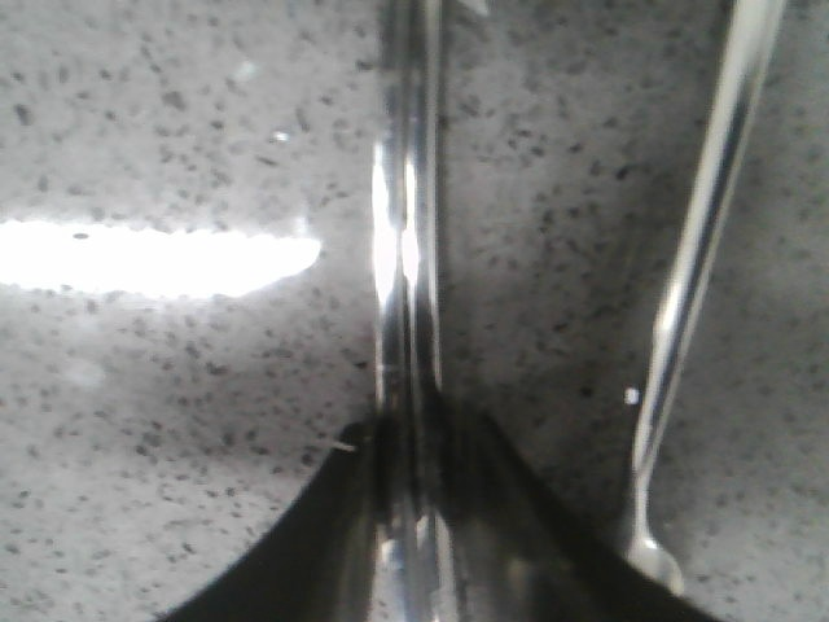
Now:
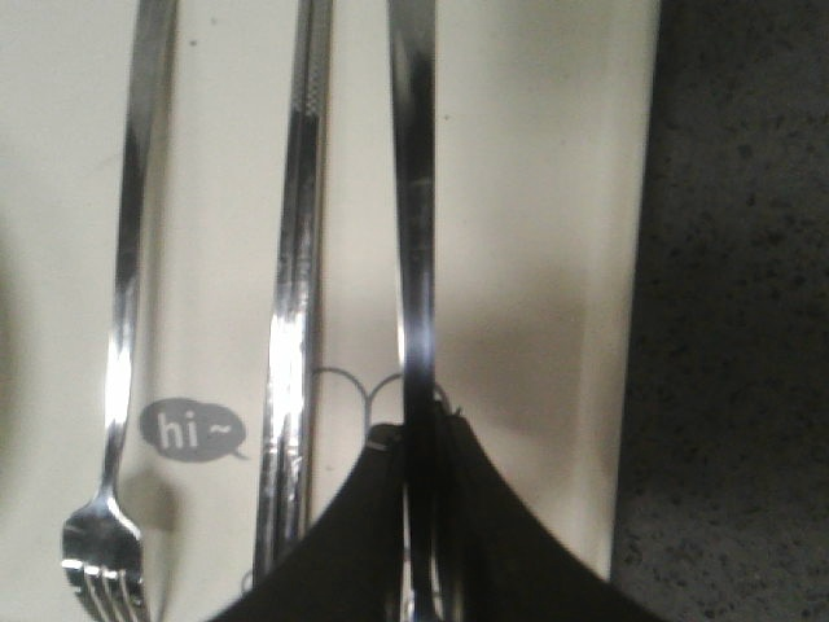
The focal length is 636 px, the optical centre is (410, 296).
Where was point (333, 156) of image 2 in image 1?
out of view
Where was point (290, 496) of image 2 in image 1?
out of view
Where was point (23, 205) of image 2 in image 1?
out of view
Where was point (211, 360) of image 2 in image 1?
out of view
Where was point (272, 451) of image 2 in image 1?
out of view
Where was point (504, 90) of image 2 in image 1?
out of view
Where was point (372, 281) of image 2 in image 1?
out of view
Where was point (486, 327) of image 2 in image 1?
out of view
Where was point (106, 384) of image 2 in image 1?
out of view
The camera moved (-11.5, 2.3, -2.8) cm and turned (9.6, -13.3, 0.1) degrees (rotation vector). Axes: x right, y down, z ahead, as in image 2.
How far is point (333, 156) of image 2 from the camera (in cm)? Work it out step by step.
Match in image 1: out of view, so can't triangulate
Depth ≈ 16.5 cm
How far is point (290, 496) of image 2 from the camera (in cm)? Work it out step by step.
Match in image 1: out of view, so can't triangulate
Depth ≈ 17.6 cm
